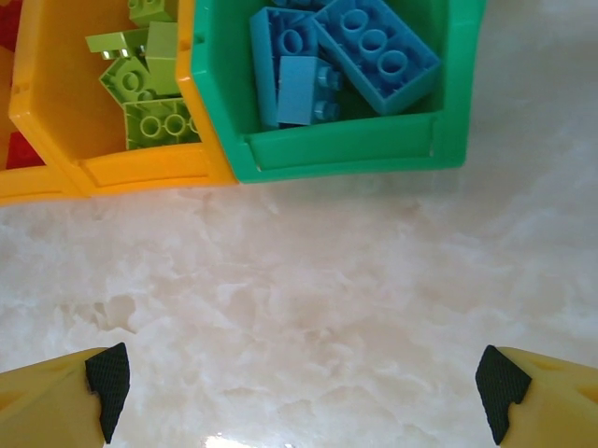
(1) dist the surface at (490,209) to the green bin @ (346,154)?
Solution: around 83 millimetres
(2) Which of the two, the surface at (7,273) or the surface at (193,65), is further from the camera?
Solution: the surface at (7,273)
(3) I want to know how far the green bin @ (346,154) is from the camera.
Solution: around 181 millimetres
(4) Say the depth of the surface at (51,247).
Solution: around 303 millimetres
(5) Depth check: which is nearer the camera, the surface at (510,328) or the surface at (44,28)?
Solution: the surface at (510,328)
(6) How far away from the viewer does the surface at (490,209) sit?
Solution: around 192 millimetres
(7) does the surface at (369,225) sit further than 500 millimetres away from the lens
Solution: no
